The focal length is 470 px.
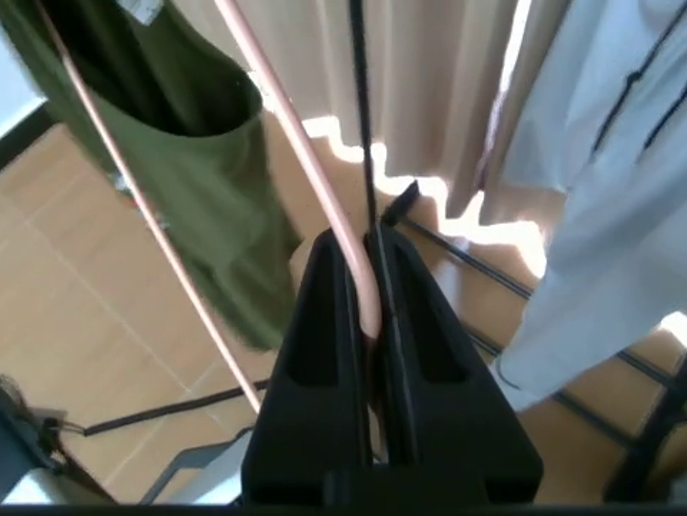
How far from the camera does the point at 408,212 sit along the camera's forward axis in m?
1.23

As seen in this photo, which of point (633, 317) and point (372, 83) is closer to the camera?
point (633, 317)

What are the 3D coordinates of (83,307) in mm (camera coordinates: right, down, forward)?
(-733, 140, 1286)

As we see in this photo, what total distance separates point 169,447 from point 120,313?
0.39 metres

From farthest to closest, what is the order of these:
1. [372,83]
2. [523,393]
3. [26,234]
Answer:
[26,234] → [372,83] → [523,393]

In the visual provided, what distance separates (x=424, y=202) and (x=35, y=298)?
114.7cm

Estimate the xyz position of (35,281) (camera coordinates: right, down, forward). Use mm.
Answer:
(-918, 70, 1347)

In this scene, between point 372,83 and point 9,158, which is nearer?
point 372,83

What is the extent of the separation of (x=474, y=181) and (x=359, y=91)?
1.107 ft

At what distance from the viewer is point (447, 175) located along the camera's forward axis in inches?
44.41

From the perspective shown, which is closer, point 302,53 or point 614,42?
point 614,42

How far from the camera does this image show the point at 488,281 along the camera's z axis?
3.718ft

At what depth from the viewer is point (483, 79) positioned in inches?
29.17

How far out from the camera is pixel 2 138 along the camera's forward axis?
1483mm

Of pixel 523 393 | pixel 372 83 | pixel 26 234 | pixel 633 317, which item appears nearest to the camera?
pixel 633 317

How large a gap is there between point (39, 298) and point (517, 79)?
135.7 cm

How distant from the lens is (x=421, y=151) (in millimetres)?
1124

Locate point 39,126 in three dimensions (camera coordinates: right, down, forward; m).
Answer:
(-1.036, -0.447, 1.540)

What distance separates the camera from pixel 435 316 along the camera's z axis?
9.9 cm

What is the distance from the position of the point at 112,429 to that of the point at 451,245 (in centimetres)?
96.6

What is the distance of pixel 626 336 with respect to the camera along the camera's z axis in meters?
0.43

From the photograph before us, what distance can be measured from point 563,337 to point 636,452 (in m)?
0.59

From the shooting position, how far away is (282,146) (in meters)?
1.44
